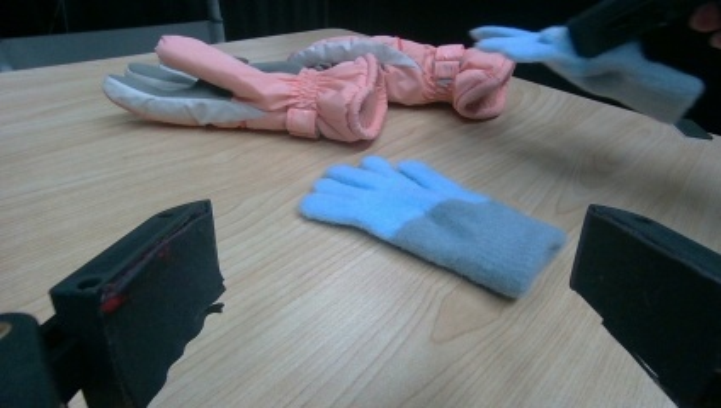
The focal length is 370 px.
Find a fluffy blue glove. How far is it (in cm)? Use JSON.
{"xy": [398, 201], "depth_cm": 20.2}
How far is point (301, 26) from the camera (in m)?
1.312
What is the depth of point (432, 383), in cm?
13.3
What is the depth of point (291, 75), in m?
0.278
